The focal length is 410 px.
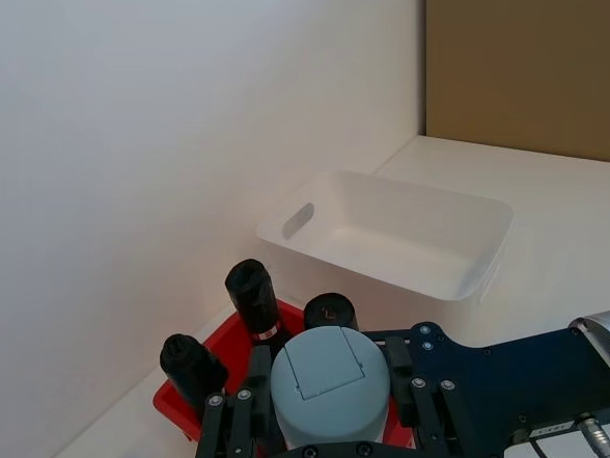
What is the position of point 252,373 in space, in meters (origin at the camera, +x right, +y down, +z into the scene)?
(-0.022, 0.059, 0.169)

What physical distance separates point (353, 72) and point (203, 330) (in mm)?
497

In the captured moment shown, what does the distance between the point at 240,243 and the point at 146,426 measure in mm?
262

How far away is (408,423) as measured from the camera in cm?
16.0

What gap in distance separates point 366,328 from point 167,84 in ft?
1.222

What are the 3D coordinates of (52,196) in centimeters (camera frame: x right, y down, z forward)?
(-24.4, -3.1, 39.6)

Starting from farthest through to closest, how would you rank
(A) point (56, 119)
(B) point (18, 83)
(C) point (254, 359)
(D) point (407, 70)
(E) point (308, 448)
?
(D) point (407, 70) → (A) point (56, 119) → (B) point (18, 83) → (C) point (254, 359) → (E) point (308, 448)

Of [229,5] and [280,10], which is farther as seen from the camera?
[280,10]

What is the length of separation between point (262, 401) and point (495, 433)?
110 millimetres

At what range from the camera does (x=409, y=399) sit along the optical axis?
0.518 ft

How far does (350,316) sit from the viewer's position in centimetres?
35.1

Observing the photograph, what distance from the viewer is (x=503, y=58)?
2.580 ft

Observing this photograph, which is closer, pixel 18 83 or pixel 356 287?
pixel 18 83

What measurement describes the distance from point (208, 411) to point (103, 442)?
16.40 inches

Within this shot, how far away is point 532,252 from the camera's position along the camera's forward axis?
603mm

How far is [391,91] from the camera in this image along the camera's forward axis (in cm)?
83.6

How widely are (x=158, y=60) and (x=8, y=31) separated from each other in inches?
5.34

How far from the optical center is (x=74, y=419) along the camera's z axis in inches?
18.81

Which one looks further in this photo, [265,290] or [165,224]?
[165,224]

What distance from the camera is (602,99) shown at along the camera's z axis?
725 millimetres

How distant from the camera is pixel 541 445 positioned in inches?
15.58

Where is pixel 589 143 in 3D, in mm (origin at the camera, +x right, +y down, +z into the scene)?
(551, -164, 772)

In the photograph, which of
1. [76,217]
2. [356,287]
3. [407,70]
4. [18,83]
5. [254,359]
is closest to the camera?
[254,359]
